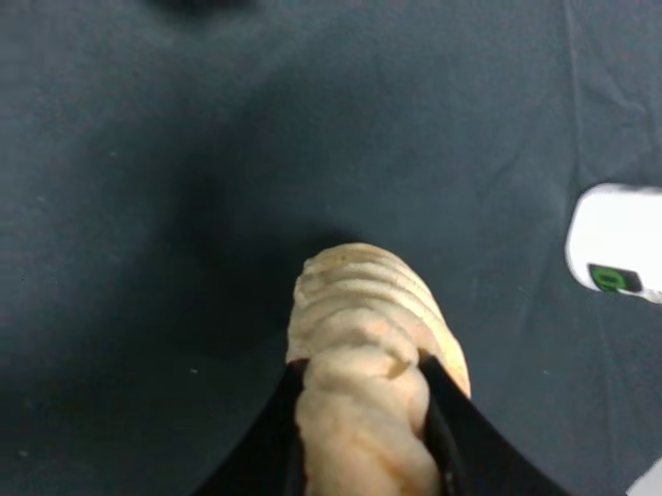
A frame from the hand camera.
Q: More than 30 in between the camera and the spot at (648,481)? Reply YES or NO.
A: NO.
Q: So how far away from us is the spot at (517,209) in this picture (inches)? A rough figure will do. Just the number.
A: 12
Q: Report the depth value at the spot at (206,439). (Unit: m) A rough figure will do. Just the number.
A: 0.22
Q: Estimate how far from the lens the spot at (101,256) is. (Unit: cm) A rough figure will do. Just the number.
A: 19
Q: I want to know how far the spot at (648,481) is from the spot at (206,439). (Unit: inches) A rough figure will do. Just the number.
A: 13
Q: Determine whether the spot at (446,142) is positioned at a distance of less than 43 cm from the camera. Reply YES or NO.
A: YES.
